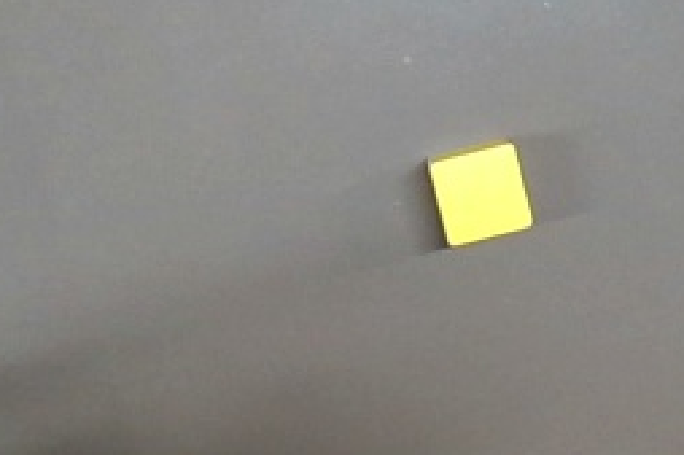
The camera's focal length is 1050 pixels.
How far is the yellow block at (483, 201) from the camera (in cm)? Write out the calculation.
True span ≈ 5.3 cm
Opposite edges: (470, 148), (492, 237)
Apparent span = √((492 − 470)² + (237 − 148)²) = 92 px
Distance from the camera = focal length × true span ÷ apparent span = 1050 × 5.3 ÷ 92 = 60.5 cm
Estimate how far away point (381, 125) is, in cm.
64.1
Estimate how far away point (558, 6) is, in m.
0.629
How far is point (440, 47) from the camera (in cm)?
63.3
